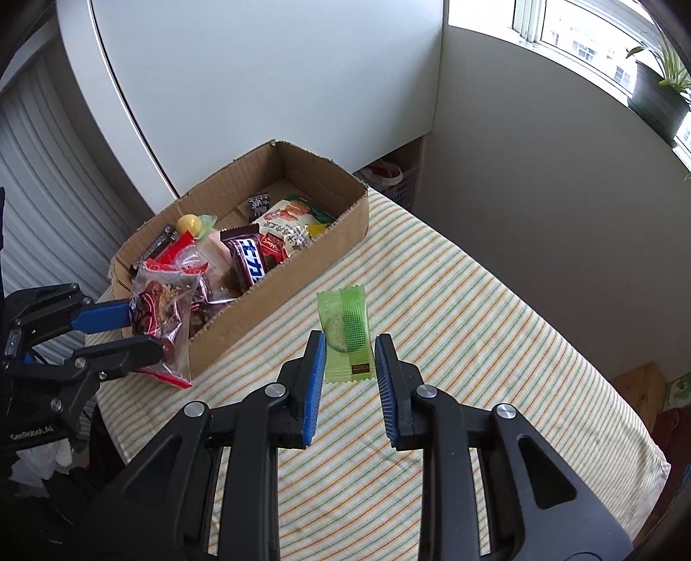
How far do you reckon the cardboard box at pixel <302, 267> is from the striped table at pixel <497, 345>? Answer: About 18.8 centimeters.
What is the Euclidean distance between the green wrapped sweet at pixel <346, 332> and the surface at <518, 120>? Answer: About 59.4 centimeters.
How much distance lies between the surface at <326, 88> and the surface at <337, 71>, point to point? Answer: About 3.6 centimeters.
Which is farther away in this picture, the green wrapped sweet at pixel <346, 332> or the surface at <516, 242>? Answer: The surface at <516, 242>.
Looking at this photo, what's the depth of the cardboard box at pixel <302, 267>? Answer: About 21.8 centimeters.
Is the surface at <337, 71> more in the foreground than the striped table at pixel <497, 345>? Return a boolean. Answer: False
